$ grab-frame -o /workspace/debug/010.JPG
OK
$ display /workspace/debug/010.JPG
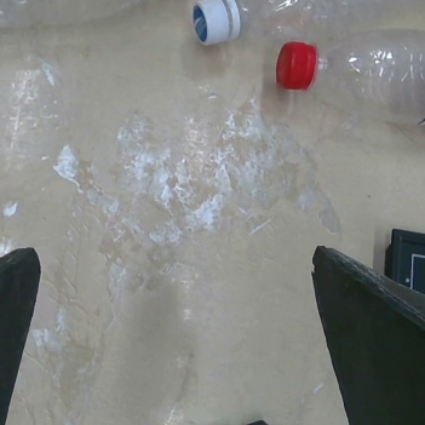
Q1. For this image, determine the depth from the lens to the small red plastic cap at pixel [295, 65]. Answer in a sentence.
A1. From where the picture was taken, the small red plastic cap at pixel [295, 65] is about 0.316 m away.

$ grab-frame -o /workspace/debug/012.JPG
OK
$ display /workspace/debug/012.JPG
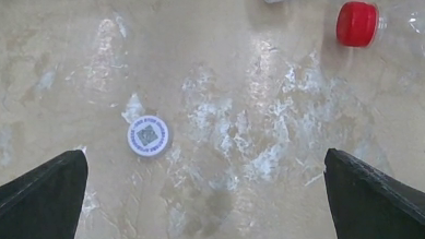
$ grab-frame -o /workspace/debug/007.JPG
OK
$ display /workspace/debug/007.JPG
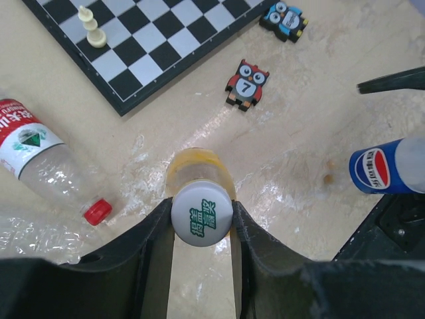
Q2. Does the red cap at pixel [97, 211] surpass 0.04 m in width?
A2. nope

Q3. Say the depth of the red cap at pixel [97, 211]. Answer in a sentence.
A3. The red cap at pixel [97, 211] has a depth from the camera of 0.313 m.

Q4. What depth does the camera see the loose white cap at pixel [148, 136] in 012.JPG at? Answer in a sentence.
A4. The image puts the loose white cap at pixel [148, 136] in 012.JPG at a depth of 0.298 m.

